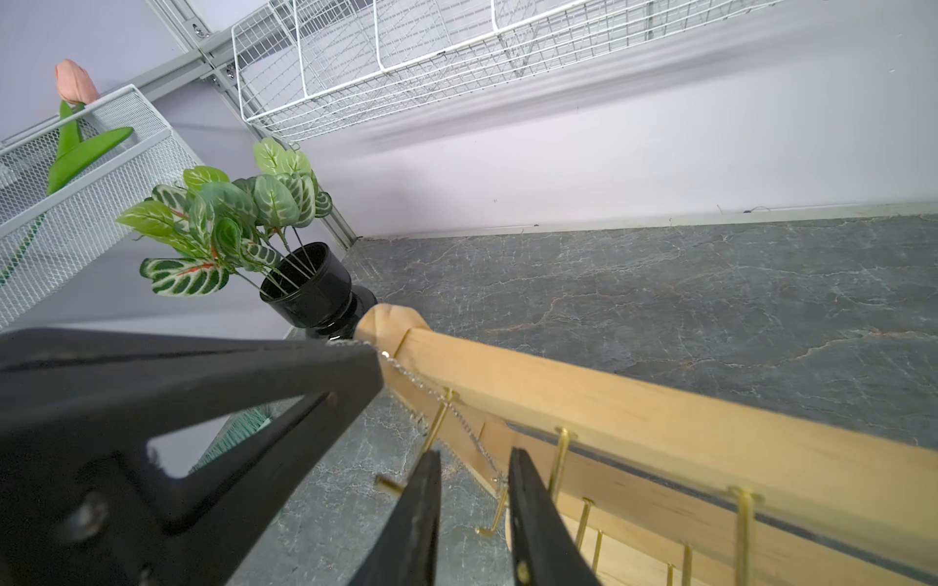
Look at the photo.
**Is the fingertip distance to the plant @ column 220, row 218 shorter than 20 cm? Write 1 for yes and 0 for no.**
0

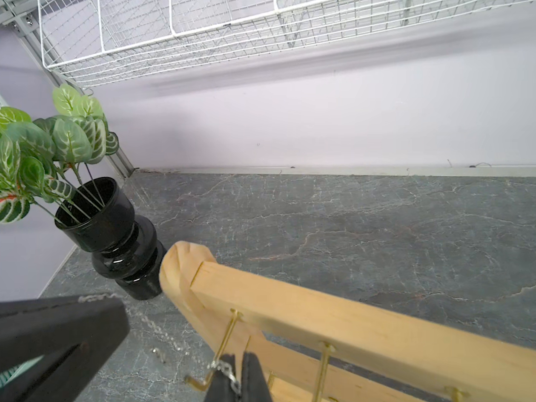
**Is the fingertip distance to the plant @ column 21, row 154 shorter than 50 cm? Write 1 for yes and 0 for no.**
1

